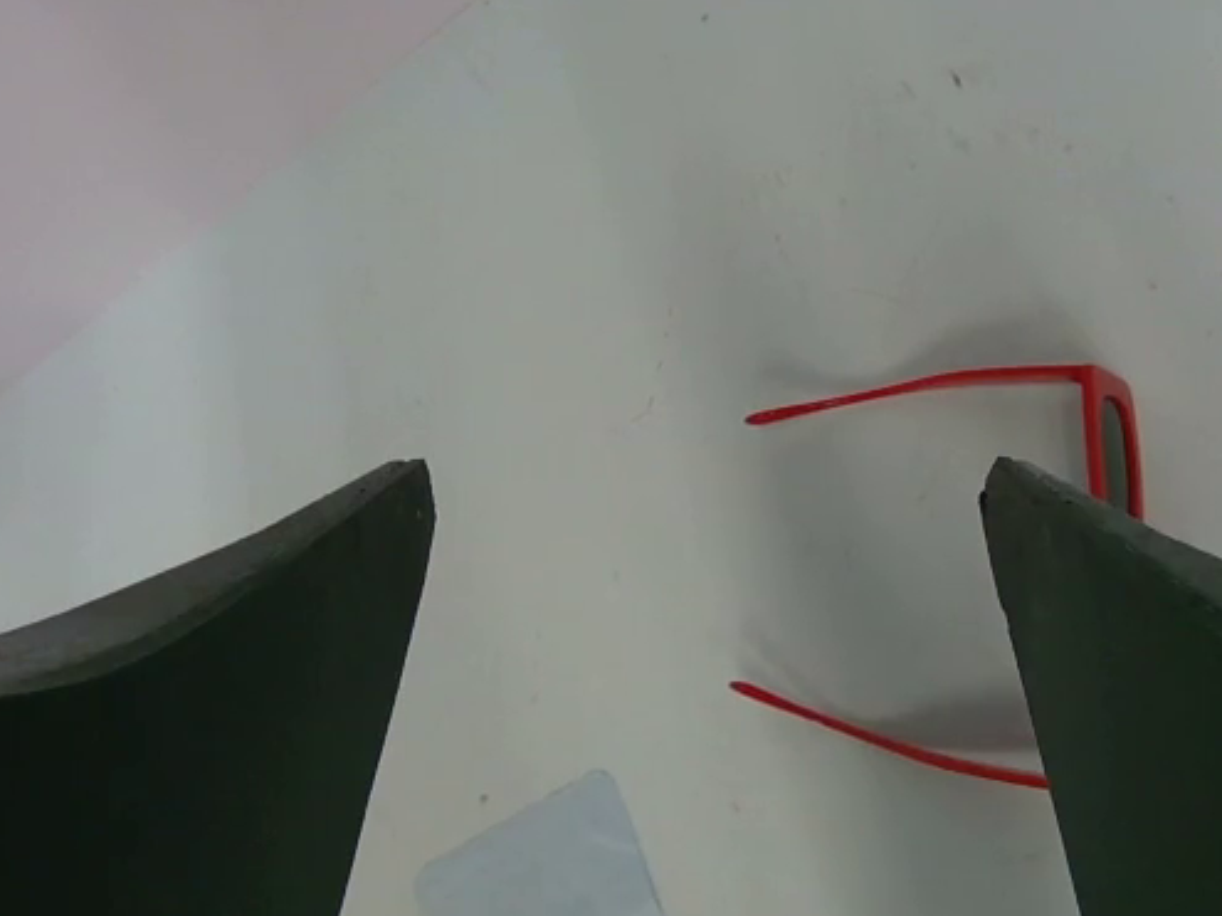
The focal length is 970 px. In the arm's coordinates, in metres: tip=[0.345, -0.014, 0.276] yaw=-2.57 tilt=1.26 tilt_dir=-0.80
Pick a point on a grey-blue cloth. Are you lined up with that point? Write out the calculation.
Grey-blue cloth: at (556, 882)
Going straight down, the gripper lands at: (1074, 594)
Error right in the picture ≈ -0.245 m
Error up in the picture ≈ -0.119 m
Picture right, in the arm's axes = (cos(yaw), sin(yaw)) = (cos(-2.57), sin(-2.57)) = (-0.841, -0.541)
Picture up, in the arm's axes = (-sin(yaw), cos(yaw)) = (0.541, -0.841)
Move = error right · picture right + error up · picture up = -0.245 · (-0.841, -0.541) + (-0.119) · (0.541, -0.841) = (0.142, 0.233) m
Target = tip + move = (0.345, -0.014) + (0.142, 0.233) = (0.487, 0.219) m
Length of the move = √(0.142² + 0.233²) = 0.273 m
Lined up (within 0.02 m)? 0.273 ≥ 0.02, so no
